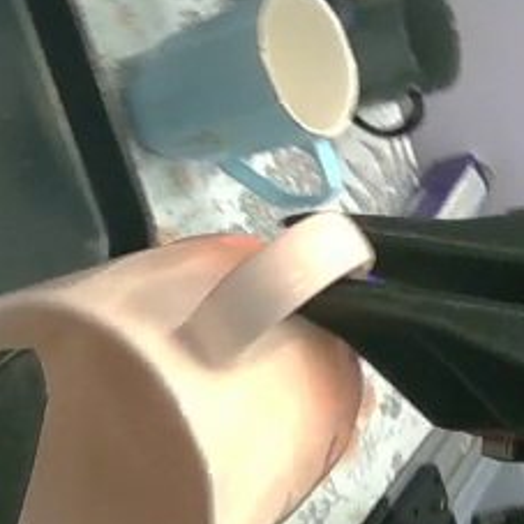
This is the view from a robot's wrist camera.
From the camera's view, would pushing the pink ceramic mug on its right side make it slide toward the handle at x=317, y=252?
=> No
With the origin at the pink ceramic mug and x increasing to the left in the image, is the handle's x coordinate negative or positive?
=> Negative
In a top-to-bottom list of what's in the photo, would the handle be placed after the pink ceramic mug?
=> No
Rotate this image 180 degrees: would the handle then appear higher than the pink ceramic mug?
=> No
